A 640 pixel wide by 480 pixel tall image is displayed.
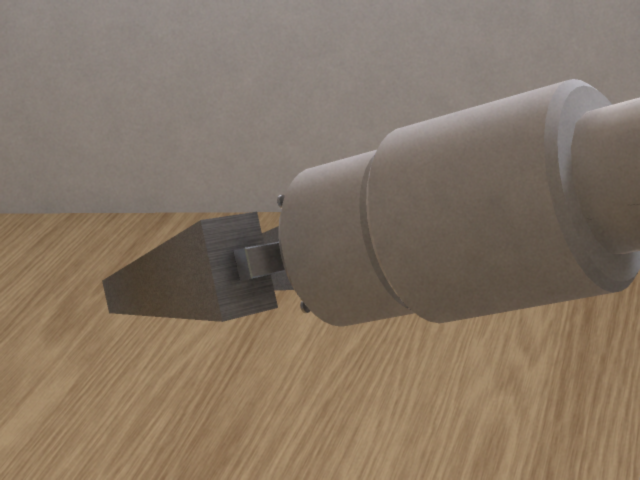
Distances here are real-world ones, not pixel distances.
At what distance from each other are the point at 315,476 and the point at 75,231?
37.78 inches

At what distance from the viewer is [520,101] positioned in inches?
16.81

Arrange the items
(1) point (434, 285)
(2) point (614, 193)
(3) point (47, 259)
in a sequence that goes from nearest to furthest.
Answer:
(2) point (614, 193), (1) point (434, 285), (3) point (47, 259)

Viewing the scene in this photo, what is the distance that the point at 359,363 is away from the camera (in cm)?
221.4

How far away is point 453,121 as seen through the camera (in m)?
0.44

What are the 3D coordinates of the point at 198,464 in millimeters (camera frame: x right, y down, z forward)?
(-180, 332, 1967)

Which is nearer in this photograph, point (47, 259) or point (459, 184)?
point (459, 184)

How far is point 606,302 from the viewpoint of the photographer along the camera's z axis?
2387 mm

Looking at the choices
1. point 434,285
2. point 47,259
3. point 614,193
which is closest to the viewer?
point 614,193

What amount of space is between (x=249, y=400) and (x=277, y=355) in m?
0.14

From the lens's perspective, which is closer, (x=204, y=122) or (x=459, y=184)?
(x=459, y=184)

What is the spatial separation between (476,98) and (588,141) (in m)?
2.24

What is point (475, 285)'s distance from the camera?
43.2 cm

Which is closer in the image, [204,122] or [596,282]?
[596,282]

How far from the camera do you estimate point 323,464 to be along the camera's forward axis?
6.438 feet

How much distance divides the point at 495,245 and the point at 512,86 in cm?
224.4

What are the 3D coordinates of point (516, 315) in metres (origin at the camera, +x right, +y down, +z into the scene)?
(0.347, 0.133, 2.350)

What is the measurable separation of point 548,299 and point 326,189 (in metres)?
0.09

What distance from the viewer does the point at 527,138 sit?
1.351 ft

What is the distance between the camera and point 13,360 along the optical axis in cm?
223.8

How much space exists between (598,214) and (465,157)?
0.150 feet

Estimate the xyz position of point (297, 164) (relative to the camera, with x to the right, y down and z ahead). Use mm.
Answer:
(-46, -153, 2701)

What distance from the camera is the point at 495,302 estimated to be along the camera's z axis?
438mm
